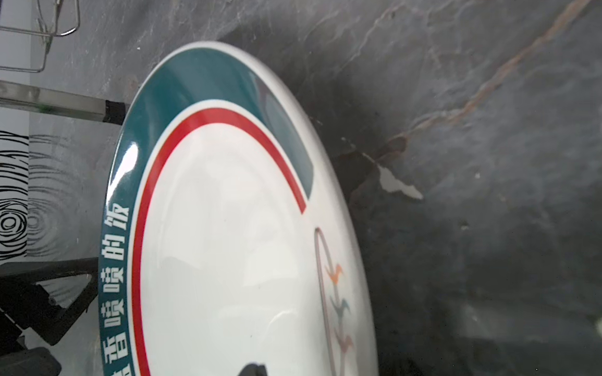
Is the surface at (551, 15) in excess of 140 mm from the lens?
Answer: no
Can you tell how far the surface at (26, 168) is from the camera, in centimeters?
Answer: 66.2 cm
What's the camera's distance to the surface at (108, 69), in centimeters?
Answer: 30.3 cm
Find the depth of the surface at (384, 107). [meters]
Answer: 0.102 m
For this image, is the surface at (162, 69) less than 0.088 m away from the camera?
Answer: no
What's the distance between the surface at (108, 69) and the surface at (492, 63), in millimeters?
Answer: 310 mm
